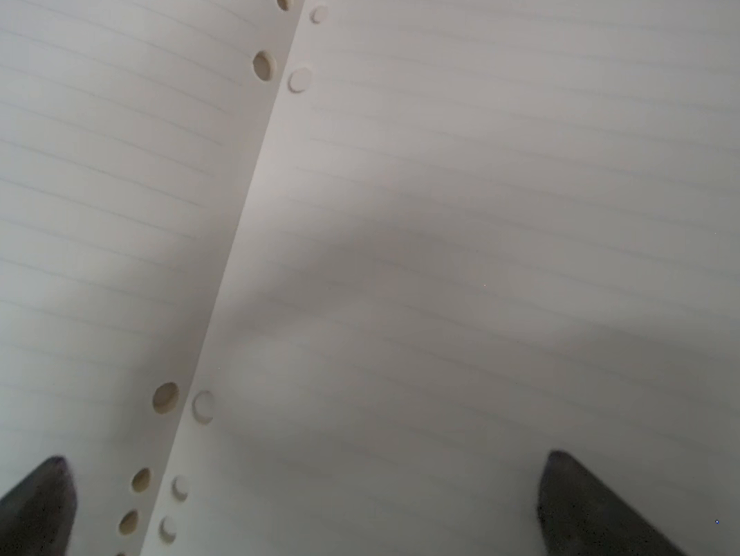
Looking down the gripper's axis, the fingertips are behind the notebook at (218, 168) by 55 millimetres.
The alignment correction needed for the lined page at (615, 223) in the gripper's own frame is 65 millimetres right and 42 millimetres up.
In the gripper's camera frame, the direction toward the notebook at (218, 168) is up.
